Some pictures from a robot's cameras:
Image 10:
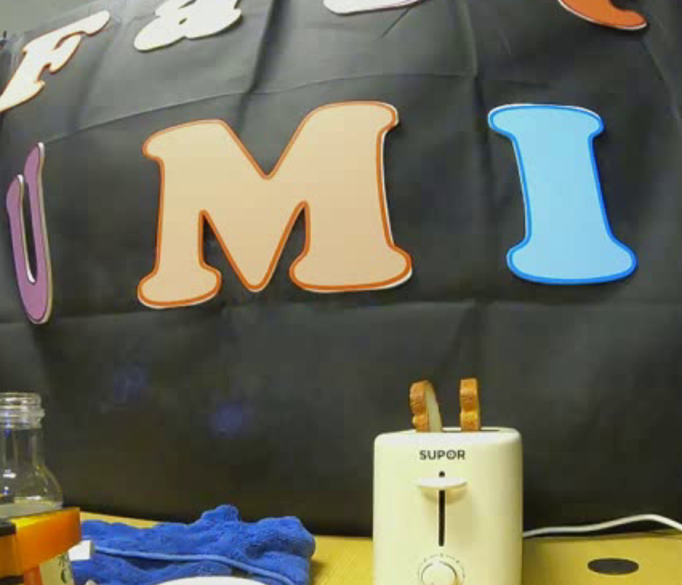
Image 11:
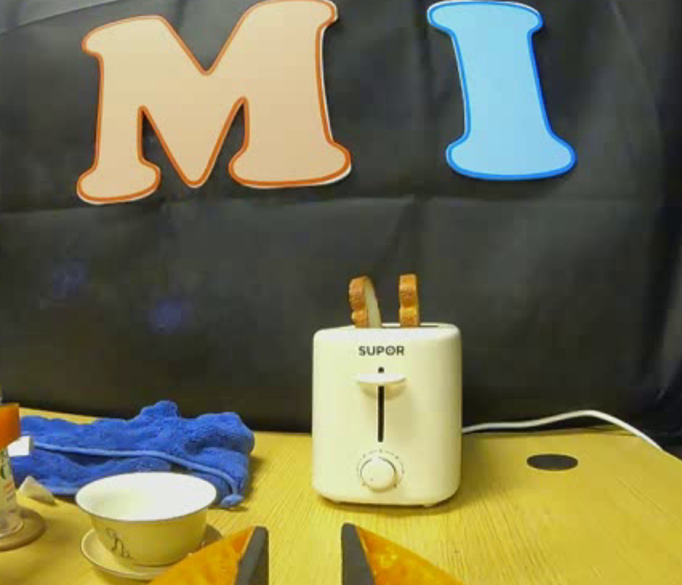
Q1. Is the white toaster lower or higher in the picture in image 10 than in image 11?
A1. Lower.

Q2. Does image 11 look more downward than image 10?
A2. Yes.

